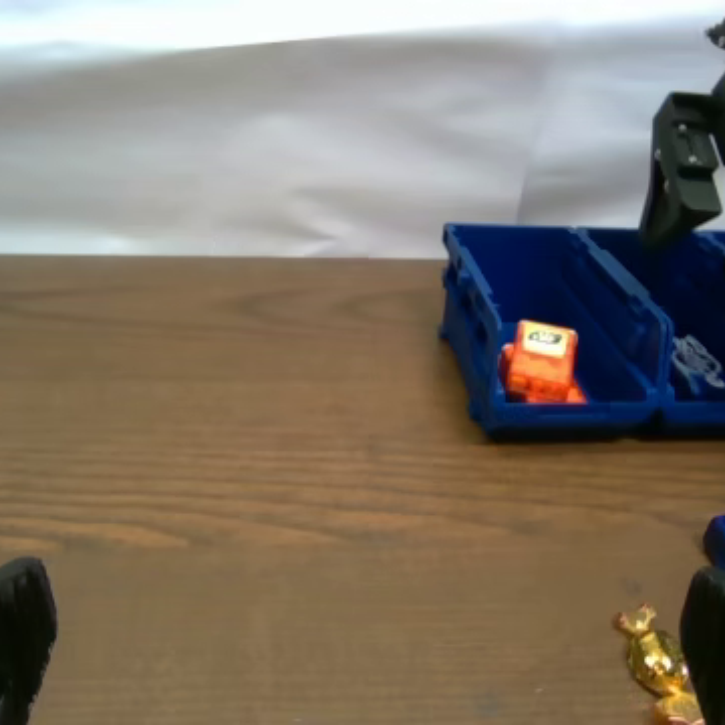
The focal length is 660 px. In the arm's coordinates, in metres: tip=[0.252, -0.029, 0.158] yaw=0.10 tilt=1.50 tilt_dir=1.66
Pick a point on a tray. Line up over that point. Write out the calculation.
Tray: at (532, 411)
Spot straight below the gripper: below the image
Offset right in the image ~ 0.094 m
Offset up in the image ~ 0.246 m
Image right, in the arm's axes = (cos(yaw), sin(yaw)) = (cos(0.10), sin(0.10)) = (0.995, 0.100)
Image up, in the arm's axes = (-sin(yaw), cos(yaw)) = (-0.100, 0.995)
Move = offset right * image right + offset up * image up = 0.094 * (0.995, 0.100) + 0.246 * (-0.100, 0.995) = (0.069, 0.254) m
Goal = tip + move = (0.252, -0.029) + (0.069, 0.254) = (0.321, 0.225) m
Distance to move = sqrt(0.069**2 + 0.254**2) = 0.263 m
Already lined up (within 0.02 m)? 0.263 >= 0.02, so no
